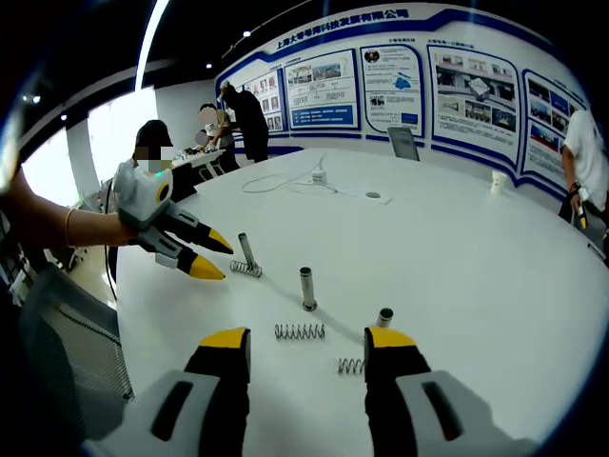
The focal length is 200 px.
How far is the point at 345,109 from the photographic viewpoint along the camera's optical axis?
80.10 inches

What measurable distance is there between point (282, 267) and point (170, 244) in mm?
161

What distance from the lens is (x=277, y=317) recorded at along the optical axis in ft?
0.698

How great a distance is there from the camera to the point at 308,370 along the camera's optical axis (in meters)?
0.156

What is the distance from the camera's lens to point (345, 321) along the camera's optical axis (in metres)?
0.202

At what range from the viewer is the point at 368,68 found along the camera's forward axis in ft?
5.048

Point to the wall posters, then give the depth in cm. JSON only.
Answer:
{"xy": [390, 81], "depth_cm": 149.3}

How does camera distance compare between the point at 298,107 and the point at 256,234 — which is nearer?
the point at 256,234

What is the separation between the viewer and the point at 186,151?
257.0 centimetres

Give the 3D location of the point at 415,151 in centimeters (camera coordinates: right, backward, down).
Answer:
(81.0, -126.1, -63.2)

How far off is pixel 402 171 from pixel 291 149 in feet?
8.598

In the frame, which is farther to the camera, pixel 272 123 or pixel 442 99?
pixel 272 123

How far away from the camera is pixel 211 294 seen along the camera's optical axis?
24.5cm

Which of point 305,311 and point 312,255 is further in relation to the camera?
point 312,255

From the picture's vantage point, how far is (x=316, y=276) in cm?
26.5

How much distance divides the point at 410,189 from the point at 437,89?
5.670ft

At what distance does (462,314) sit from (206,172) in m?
2.517

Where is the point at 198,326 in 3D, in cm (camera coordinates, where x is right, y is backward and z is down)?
(-13.4, -20.0, 11.1)
